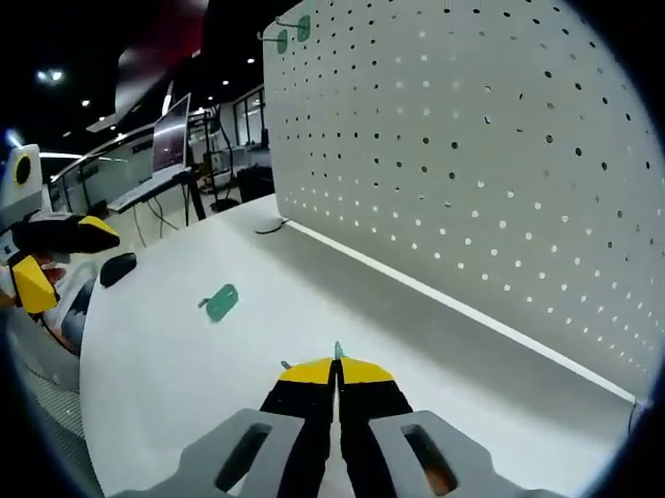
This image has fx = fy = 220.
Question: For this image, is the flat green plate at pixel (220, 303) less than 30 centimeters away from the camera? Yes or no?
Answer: Yes

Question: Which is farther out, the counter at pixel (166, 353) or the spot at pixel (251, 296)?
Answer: The spot at pixel (251, 296)

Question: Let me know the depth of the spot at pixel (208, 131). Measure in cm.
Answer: 233.7 centimeters

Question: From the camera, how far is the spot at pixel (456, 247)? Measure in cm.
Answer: 17.5 centimeters

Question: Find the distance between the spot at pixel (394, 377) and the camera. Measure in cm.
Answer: 14.6 centimeters

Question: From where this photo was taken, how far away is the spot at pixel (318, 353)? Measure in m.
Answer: 0.170 meters

